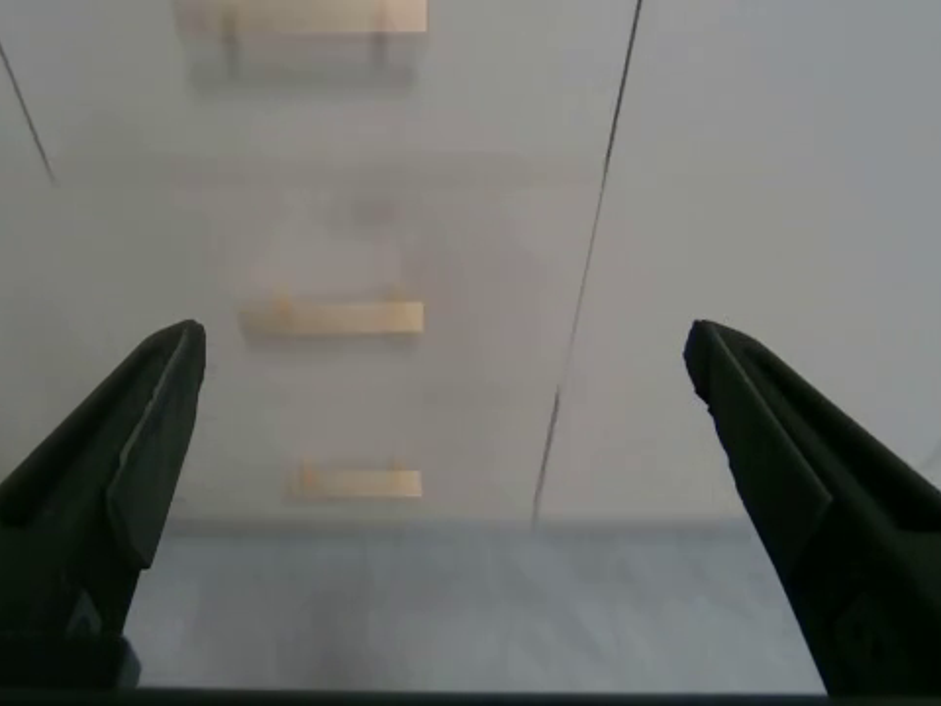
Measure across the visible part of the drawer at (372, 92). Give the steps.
Real size ≈ 39.5 cm
Opposite edges: (20, 92), (616, 92)
Size in the image = 616 − 20 = 596 px
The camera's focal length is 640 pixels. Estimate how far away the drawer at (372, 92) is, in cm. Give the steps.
Distance = focal length × real size / size in the image = 640 × 39.5 / 596 = 42.4 cm
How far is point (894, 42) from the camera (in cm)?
39.8
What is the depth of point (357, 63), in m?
0.412
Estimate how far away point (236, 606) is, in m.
0.727
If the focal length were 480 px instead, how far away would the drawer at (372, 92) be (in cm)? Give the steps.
Distance = focal length × real size / size in the image = 480 × 39.5 / 596 = 31.8 cm
